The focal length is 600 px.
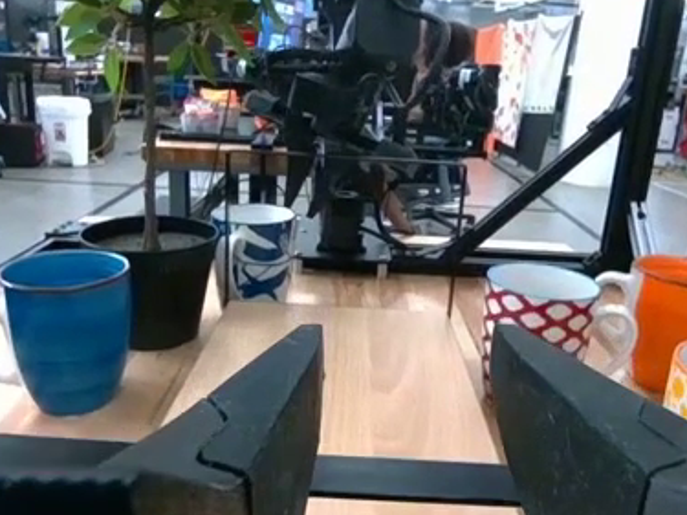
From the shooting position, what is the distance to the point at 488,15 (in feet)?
14.404

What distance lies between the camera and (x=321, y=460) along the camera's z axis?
1.035 ft

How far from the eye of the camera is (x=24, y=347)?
1.316 ft

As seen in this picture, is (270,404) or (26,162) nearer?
(270,404)

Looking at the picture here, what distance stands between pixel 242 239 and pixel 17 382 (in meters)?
0.233

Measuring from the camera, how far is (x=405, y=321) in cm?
50.3

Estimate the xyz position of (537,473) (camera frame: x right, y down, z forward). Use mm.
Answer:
(28, 31, 84)

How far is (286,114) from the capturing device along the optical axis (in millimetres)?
599

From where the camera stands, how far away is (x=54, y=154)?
531.4 cm

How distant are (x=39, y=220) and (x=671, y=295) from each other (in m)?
4.088

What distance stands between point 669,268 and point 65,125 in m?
5.573

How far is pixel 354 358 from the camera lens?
0.436 meters

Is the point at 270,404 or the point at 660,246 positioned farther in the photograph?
the point at 660,246

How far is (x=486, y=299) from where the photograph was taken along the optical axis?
0.456m

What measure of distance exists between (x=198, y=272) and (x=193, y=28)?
20.8 centimetres

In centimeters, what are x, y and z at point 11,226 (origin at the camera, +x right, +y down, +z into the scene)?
(-205.6, -19.4, 372.2)

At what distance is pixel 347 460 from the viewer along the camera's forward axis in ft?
1.042

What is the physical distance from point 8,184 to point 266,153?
12.721 ft

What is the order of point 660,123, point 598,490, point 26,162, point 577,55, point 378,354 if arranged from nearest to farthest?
1. point 598,490
2. point 378,354
3. point 660,123
4. point 577,55
5. point 26,162

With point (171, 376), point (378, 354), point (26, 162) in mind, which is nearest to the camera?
point (378, 354)

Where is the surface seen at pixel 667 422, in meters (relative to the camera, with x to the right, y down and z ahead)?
(0.038, 0.019, 0.067)

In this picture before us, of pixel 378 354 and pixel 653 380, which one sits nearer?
pixel 378 354

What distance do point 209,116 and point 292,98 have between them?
1.686 m
